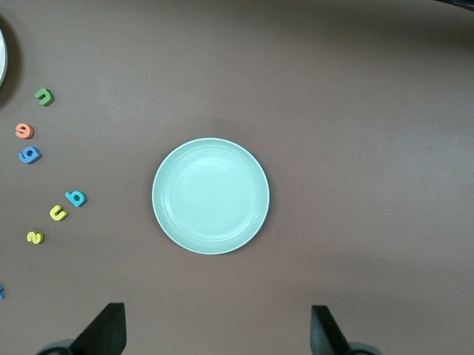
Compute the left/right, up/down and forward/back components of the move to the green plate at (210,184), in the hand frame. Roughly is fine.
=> left: 41 mm, up: 37 mm, forward: 394 mm
